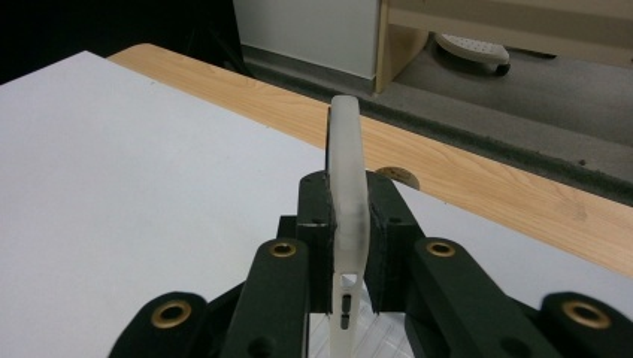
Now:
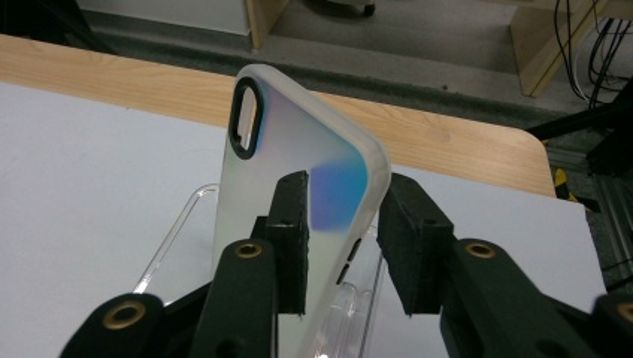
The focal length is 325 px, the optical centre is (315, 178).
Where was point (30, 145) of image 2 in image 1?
[192, 143]
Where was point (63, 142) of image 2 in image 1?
[214, 145]
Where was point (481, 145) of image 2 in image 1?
[630, 234]
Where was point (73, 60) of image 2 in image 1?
[234, 82]
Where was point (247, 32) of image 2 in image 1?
[372, 76]
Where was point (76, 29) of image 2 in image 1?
[234, 58]
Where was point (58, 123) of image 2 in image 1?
[214, 129]
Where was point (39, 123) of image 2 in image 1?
[201, 127]
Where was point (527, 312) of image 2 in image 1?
on the gripper
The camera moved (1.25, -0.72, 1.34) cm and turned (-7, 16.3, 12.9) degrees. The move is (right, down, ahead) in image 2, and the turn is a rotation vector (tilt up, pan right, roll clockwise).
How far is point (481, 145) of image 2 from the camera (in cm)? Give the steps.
Match in image 1: (630, 234)
Lens distortion: small
With the camera's turn undone = (630, 234) rotated by (7, -16.3, -12.9) degrees = (486, 138)
Parallax in y = 138 - 145 = -7 px, too small to triangulate
Depth by eye ≈ 31.4 cm
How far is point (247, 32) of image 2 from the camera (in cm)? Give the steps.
Match in image 1: (372, 76)
Lens distortion: small
With the camera's turn undone = (372, 76) rotated by (7, -16.3, -12.9) degrees = (250, 30)
Parallax in x = 250 - 247 = 3 px, too small to triangulate
Depth by eye ≈ 138.8 cm
